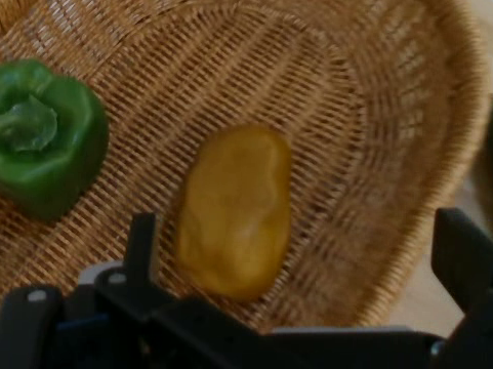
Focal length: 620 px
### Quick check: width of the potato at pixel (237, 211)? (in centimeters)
Around 5.4 cm across.

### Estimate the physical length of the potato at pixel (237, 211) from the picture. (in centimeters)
It's about 8.8 cm long.

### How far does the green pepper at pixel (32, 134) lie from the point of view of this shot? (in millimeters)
Approximately 309 mm.

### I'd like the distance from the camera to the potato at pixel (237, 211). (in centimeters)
29.6 cm.

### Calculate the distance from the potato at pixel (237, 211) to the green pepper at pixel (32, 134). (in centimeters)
Just about 10.8 cm.

